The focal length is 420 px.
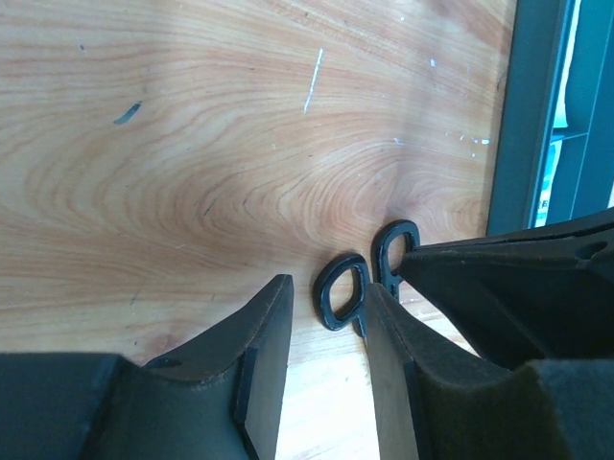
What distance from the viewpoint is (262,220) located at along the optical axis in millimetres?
149

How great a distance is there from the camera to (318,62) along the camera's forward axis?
14.6 cm

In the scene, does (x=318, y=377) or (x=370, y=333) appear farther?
(x=318, y=377)

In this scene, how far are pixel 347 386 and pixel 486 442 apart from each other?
6.99 inches

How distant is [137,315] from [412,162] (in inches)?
5.29

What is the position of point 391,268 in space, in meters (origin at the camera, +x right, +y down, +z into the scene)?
(0.043, 0.019, 0.206)

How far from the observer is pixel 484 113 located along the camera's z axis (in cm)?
22.5

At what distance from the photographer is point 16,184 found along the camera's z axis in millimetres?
101

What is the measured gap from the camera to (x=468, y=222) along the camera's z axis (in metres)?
0.24

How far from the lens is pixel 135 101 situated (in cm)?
11.2

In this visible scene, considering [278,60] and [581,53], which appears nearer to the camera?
[278,60]

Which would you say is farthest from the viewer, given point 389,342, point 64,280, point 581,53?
point 581,53

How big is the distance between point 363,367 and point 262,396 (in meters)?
0.14

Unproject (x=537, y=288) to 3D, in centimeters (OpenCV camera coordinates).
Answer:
(7.8, 2.0, 13.5)

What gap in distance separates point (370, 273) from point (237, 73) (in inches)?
4.28

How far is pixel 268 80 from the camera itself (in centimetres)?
13.6

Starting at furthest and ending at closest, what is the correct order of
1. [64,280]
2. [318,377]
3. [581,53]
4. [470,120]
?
[581,53]
[470,120]
[318,377]
[64,280]

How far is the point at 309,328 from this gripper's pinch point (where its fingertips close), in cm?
3.7

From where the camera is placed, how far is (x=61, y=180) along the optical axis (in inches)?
4.19

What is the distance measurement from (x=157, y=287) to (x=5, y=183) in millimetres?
49

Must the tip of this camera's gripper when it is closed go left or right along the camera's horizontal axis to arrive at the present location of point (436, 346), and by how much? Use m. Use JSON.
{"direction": "right", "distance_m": 0.019}

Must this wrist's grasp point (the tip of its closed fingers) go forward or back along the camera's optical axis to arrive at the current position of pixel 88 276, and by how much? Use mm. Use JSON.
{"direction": "back", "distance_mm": 33}

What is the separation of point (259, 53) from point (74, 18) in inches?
2.02

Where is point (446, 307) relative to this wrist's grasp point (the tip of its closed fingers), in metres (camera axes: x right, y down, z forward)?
(0.051, 0.012, 0.020)

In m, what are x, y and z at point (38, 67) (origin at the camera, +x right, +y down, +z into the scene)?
(-0.061, -0.037, 0.098)

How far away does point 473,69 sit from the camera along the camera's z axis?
207 mm
